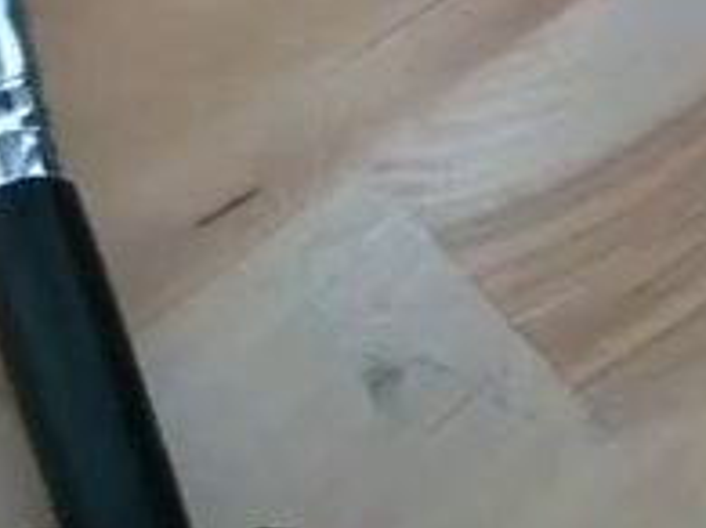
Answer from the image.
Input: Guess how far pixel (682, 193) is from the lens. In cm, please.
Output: Roughly 14.7 cm.
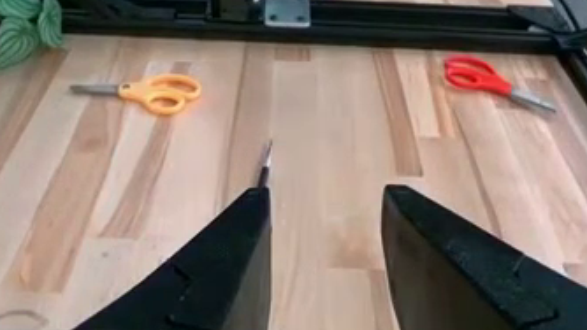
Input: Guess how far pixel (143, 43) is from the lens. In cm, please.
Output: Roughly 62.2 cm.
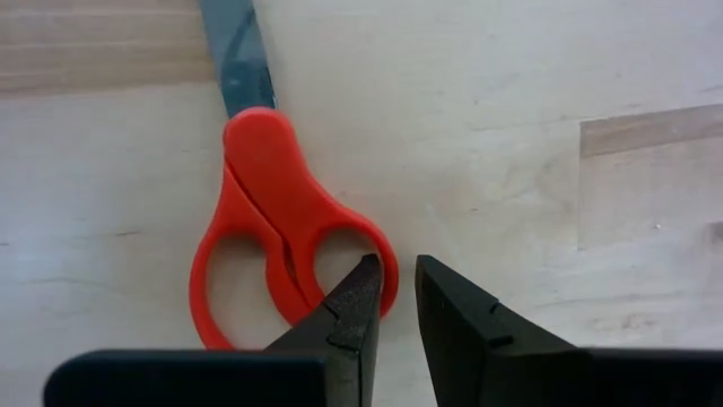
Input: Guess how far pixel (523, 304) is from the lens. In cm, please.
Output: Roughly 12.0 cm.
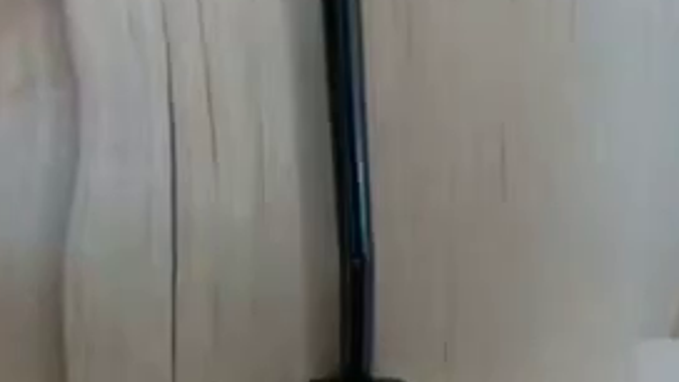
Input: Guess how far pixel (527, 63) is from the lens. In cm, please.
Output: Roughly 9.2 cm.
